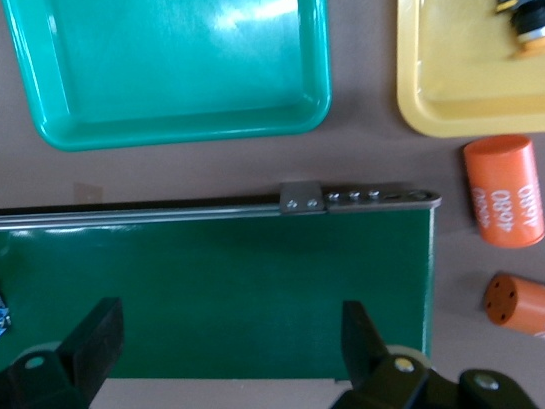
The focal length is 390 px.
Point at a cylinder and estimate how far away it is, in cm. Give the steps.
Pixel: (500, 161)
Endpoints: (496, 136), (513, 248)
Size in the image = √((513 - 496)² + (248 - 136)²) = 113 px
True size ≈ 9.1 cm
Depth = focal length · true size / size in the image = 390 · 9.1 / 113 = 31.4 cm
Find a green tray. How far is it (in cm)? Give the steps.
Pixel: (157, 36)
Endpoints: (13, 40), (326, 24)
Size in the image = √((326 - 13)² + (40 - 24)²) = 313 px
True size ≈ 25.1 cm
Depth = focal length · true size / size in the image = 390 · 25.1 / 313 = 31.3 cm
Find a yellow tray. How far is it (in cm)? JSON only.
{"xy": [460, 79], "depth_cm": 30.8}
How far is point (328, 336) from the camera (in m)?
0.310
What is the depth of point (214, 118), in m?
0.328
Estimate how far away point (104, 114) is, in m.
0.345
